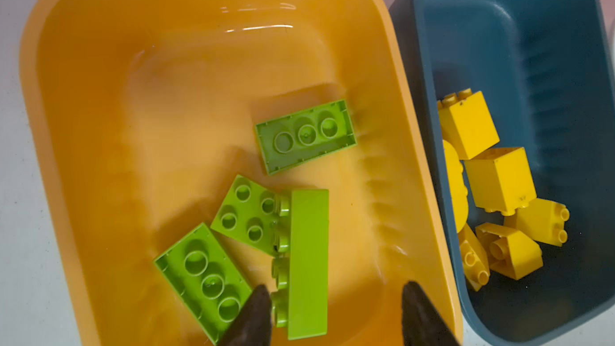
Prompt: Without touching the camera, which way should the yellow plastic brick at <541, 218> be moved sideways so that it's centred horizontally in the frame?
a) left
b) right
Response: a

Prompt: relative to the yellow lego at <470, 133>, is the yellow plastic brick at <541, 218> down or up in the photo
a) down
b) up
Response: a

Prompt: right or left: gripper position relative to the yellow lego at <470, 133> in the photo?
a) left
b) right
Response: a

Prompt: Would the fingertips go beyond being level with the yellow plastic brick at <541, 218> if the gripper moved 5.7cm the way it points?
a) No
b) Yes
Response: a

